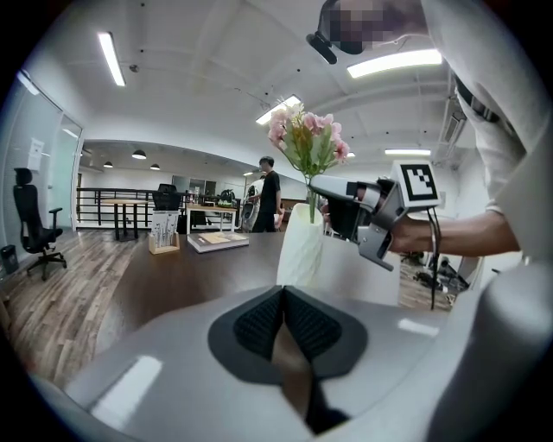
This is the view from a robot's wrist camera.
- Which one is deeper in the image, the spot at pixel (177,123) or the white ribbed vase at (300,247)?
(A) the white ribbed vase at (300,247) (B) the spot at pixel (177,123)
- B
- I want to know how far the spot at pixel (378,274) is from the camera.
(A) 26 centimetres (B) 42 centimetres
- B
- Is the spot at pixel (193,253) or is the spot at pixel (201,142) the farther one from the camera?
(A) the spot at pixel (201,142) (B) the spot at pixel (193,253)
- A
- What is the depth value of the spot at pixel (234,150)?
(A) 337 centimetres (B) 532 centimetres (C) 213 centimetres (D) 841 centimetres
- A
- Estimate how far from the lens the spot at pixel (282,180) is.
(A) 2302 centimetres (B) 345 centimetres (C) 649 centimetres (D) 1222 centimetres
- C
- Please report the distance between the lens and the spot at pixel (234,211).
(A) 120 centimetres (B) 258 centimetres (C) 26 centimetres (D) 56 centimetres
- B
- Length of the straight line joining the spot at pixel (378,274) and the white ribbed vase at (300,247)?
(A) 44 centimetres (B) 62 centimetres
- A
